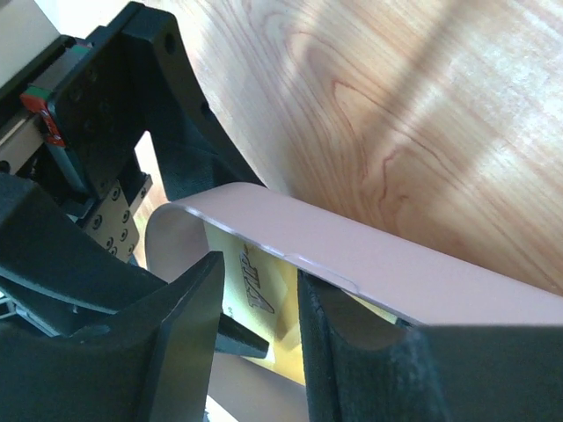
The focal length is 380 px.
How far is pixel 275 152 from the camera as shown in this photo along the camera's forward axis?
0.674 feet

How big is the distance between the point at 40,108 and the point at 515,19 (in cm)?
14.0

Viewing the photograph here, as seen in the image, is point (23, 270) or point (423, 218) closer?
point (23, 270)

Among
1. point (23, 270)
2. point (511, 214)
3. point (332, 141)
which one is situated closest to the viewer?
point (23, 270)

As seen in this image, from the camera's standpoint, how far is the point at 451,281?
11.3 cm

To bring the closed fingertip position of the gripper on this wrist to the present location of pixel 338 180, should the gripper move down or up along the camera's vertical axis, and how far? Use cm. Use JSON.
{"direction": "up", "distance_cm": 3.3}

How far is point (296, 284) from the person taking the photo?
6.23 inches

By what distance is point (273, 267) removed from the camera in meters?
0.159

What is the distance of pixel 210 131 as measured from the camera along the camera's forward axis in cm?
16.2

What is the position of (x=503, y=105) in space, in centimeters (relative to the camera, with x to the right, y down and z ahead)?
(6.7, -3.2, 11.4)

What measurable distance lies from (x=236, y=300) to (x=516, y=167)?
0.401ft

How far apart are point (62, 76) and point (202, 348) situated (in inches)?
3.63

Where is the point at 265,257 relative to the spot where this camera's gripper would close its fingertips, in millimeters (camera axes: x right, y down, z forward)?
(3, 1, 9)

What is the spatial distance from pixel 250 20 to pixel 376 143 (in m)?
0.100

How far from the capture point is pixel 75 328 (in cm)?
13.2

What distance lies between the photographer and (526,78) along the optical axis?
10.8 centimetres

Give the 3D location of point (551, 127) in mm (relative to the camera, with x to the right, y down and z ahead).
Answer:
(75, -23, 106)

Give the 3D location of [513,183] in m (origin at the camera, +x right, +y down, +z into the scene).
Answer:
(0.071, -0.009, 0.117)

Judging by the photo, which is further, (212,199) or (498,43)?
(212,199)

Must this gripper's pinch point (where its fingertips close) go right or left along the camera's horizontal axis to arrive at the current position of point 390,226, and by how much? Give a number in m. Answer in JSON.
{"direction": "right", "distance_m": 0.055}

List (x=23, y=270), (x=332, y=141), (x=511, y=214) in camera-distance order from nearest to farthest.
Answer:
(x=23, y=270) → (x=511, y=214) → (x=332, y=141)

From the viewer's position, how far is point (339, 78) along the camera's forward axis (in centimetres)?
16.0

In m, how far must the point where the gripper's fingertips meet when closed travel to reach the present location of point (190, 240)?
0.044

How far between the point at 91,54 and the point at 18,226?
6.3 cm

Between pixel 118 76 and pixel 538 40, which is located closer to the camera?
pixel 538 40

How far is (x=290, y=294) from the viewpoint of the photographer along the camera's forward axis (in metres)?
0.161

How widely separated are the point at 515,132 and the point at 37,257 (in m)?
0.138
